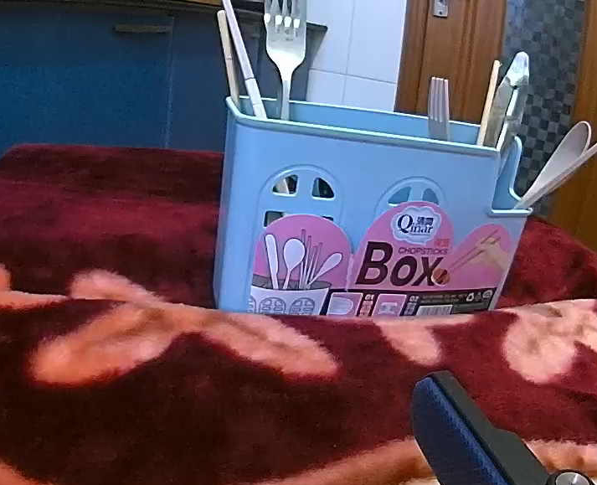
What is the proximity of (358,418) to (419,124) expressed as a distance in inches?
7.51

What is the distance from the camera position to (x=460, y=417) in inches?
3.83

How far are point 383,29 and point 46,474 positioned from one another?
1.577 metres

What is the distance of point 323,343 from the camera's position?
256 mm

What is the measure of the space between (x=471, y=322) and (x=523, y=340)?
0.035 m

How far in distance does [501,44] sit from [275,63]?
4.420 ft

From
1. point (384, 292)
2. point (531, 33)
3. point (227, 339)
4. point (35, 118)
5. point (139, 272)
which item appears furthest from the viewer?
point (531, 33)

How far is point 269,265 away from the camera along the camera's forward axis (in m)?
0.270

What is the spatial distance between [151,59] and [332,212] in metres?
0.738

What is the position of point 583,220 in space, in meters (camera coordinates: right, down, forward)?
(0.894, -0.058, 1.438)

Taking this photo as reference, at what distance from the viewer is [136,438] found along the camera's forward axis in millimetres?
175

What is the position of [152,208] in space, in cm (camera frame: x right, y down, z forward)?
(-11.2, -2.6, 38.9)

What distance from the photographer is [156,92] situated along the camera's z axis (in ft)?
3.002

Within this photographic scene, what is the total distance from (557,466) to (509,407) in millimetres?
42

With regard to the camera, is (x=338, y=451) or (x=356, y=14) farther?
(x=356, y=14)

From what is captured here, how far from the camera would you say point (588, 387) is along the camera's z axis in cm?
24.7

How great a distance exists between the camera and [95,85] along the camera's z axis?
75.9 centimetres

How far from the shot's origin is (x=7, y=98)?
600mm

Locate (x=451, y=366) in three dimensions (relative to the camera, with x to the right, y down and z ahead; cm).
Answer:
(8.0, 6.2, 25.1)

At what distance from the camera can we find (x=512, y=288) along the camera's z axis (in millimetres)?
386

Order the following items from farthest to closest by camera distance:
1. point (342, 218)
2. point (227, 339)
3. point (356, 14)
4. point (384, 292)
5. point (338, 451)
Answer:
point (356, 14)
point (384, 292)
point (342, 218)
point (227, 339)
point (338, 451)

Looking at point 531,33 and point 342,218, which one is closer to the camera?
point 342,218

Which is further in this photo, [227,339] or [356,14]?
[356,14]
